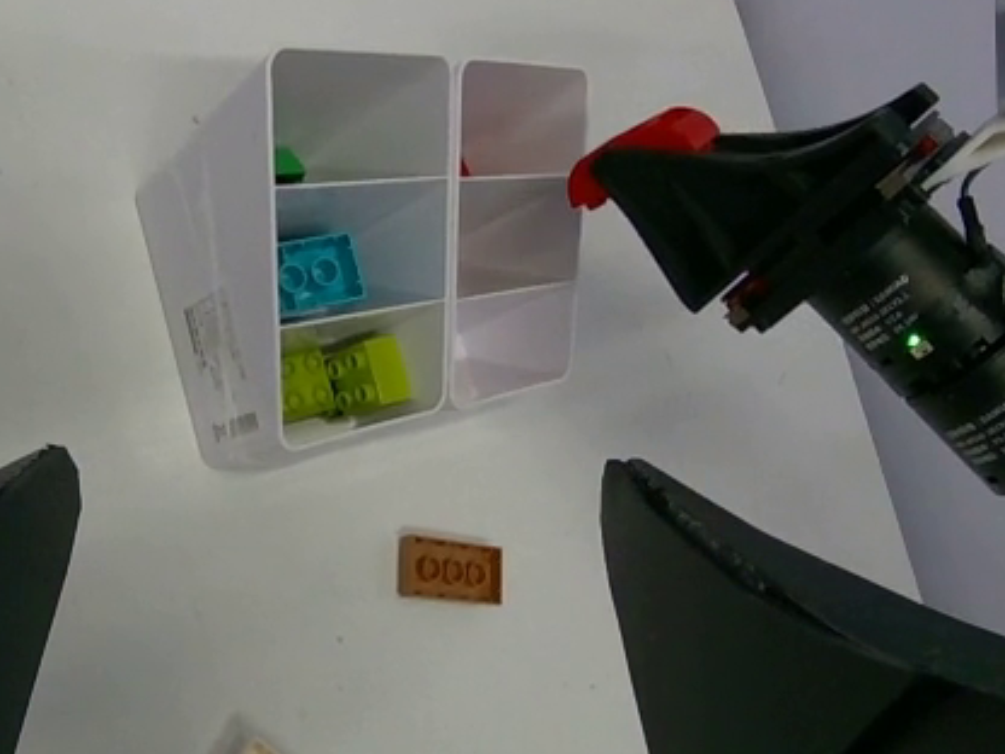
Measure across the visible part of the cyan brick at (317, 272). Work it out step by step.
Real size ≈ 3.7 cm
Edges: (311, 235), (325, 313)
Size in the image = √((325 − 311)² + (313 − 235)²) = 79 px
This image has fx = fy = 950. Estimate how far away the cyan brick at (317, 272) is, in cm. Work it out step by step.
Distance = focal length × real size / size in the image = 950 × 3.7 / 79 = 44.5 cm
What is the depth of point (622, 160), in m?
0.396
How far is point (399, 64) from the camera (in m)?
0.397
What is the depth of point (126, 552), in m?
0.410
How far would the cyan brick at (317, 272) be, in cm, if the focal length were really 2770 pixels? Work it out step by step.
Distance = focal length × real size / size in the image = 2770 × 3.7 / 79 = 129.7 cm
